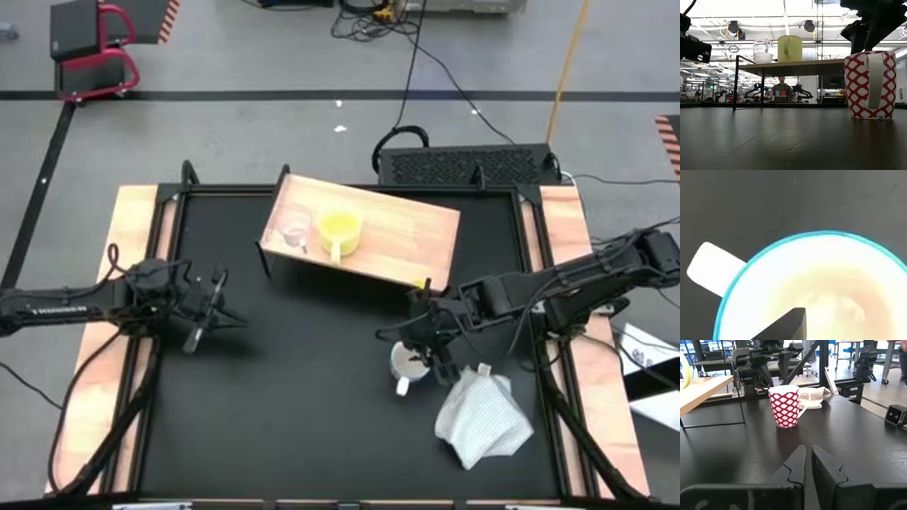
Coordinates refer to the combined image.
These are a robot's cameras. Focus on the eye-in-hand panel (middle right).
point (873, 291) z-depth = 4.9 inches.
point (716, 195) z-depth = 10.3 inches.
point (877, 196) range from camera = 9.5 inches.
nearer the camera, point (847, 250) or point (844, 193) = Point (847, 250).
